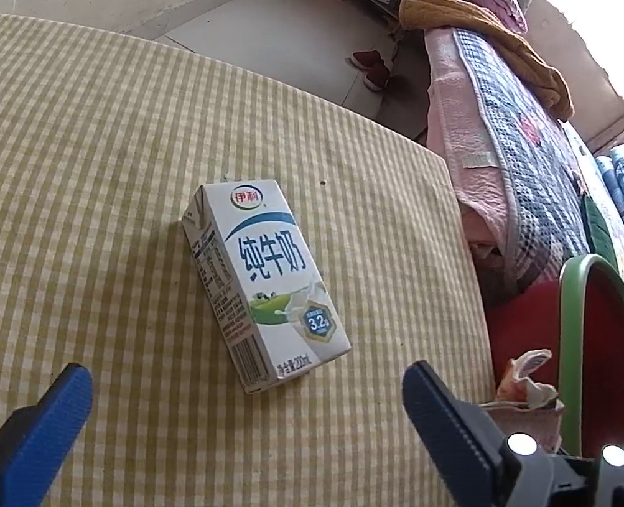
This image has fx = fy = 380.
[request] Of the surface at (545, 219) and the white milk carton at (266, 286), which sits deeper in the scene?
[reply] surface at (545, 219)
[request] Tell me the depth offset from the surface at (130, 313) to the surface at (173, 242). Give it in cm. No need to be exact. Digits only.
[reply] 3
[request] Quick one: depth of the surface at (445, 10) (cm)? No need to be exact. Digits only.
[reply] 110
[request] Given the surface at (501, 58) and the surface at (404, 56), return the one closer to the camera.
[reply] surface at (501, 58)
